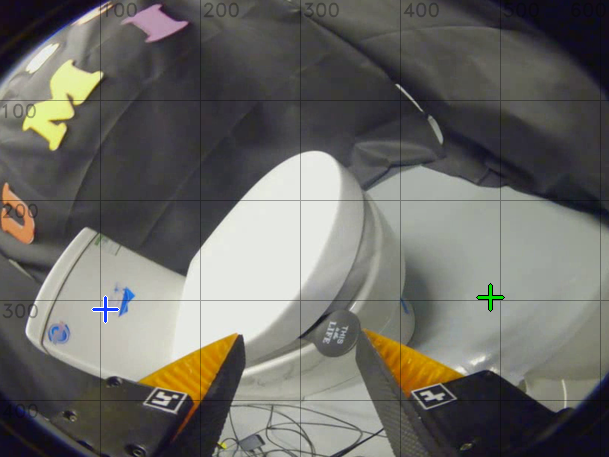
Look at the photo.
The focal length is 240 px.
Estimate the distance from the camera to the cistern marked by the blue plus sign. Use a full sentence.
The cistern marked by the blue plus sign has a depth from the camera of 32.1 centimetres.
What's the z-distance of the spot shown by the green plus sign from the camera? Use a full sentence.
The image puts the spot shown by the green plus sign at a depth of 36.6 centimetres.
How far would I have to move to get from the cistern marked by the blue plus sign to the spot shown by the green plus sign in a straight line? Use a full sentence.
Going straight from the cistern marked by the blue plus sign to the spot shown by the green plus sign covers 78.8 centimetres.
